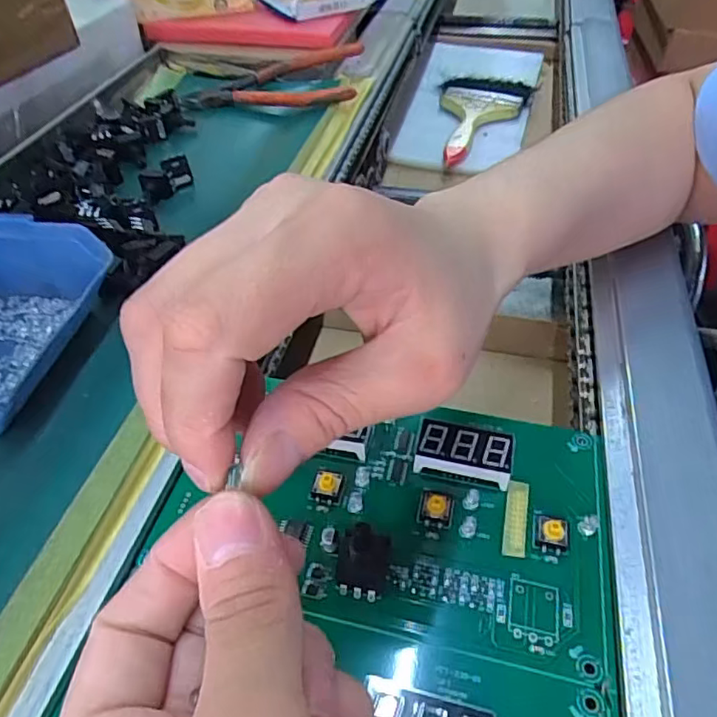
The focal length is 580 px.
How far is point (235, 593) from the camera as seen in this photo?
119 mm

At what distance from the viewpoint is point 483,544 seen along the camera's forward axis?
21.9 centimetres

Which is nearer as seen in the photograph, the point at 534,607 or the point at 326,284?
the point at 326,284

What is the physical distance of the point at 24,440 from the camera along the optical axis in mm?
248

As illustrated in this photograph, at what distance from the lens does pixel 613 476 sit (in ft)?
0.756

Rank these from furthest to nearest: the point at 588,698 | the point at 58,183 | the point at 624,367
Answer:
the point at 58,183
the point at 624,367
the point at 588,698

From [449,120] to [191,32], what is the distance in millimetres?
307

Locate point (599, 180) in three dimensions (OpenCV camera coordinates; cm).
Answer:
(9.8, -7.2, 23.4)

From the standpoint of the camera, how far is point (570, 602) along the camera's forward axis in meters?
0.204

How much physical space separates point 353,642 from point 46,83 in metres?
0.503

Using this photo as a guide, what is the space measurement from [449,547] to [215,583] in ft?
0.383

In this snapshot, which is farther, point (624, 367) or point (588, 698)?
point (624, 367)

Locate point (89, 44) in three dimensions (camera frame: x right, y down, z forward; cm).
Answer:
(-24.2, -28.2, 51.1)

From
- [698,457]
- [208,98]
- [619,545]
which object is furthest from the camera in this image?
[208,98]

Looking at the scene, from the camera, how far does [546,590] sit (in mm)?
207

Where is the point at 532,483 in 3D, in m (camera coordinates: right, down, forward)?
(0.070, 0.050, 0.235)

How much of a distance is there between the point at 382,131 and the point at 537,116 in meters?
0.266

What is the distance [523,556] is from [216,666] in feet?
0.461

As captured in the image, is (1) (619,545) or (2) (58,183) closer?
(1) (619,545)

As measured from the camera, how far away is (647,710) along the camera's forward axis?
176 millimetres

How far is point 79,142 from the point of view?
413 mm

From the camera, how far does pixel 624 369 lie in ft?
0.892

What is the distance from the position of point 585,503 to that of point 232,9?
59.9cm
